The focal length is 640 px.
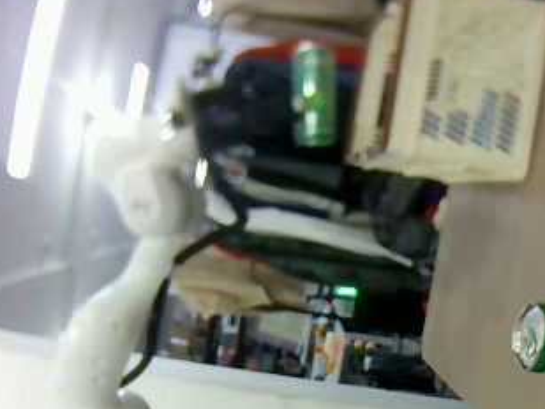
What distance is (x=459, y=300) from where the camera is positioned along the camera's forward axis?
3.275ft

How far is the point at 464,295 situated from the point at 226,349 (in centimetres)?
271.2

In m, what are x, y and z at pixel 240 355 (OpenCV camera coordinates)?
(-0.188, 0.842, 3.541)

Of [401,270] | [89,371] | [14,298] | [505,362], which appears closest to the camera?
[505,362]

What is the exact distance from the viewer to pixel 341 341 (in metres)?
2.983

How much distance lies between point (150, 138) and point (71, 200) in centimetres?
303.2

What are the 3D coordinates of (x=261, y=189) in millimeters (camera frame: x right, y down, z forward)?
(-36, -51, 2138)

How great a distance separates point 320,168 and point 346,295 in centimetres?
81.7

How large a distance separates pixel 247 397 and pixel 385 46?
1.125 metres

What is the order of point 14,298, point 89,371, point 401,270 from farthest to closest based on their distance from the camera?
point 14,298
point 401,270
point 89,371

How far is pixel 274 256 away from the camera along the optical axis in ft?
6.496

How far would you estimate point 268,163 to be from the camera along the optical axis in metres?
2.119

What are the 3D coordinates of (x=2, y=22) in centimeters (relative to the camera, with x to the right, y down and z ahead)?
(-129.7, -89.7, 282.1)

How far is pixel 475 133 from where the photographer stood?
0.796 meters

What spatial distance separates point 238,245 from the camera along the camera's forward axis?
199.2cm

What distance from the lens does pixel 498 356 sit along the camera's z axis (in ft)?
2.562

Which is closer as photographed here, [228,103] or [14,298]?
[228,103]

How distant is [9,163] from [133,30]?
55.99 inches

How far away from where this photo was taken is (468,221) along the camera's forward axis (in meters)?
1.025

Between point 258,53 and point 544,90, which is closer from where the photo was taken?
point 544,90

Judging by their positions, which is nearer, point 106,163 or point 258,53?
point 106,163

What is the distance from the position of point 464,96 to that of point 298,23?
1.784 metres

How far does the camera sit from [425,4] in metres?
0.784
